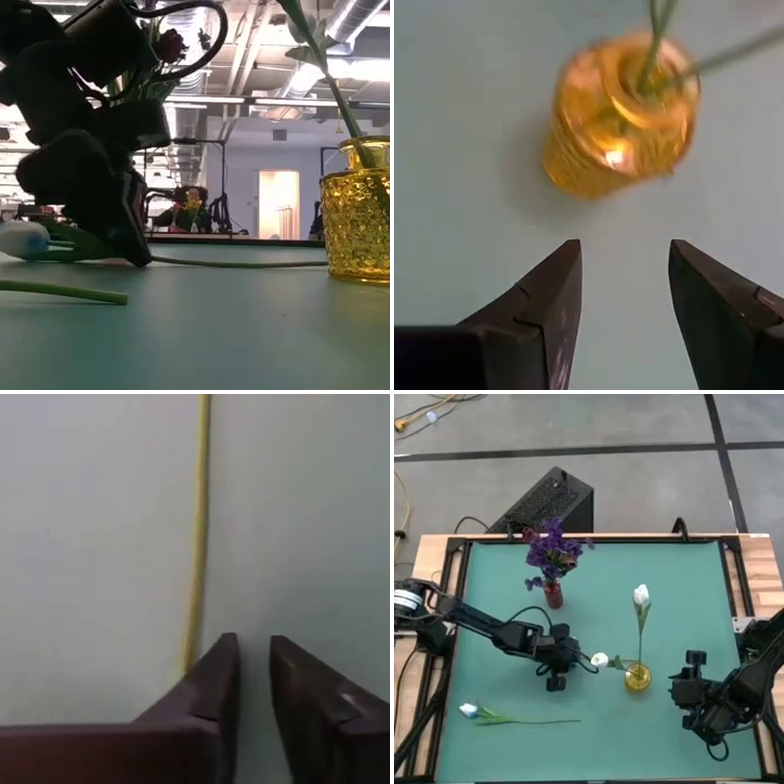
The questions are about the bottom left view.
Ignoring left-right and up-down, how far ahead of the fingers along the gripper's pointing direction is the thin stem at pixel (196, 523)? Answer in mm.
21 mm ahead.
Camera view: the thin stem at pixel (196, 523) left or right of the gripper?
The thin stem at pixel (196, 523)? left.
